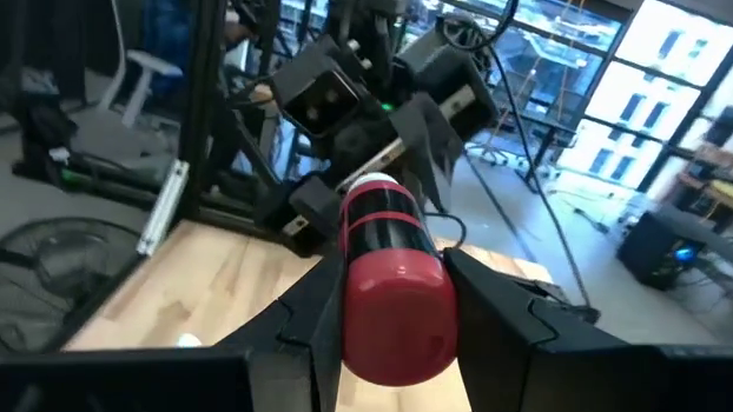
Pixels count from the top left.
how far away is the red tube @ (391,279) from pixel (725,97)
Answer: 564.9 centimeters
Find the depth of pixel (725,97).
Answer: 406.8 centimeters
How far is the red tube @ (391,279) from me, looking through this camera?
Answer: 8.7 centimeters
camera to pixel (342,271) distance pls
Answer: 9.1 centimeters
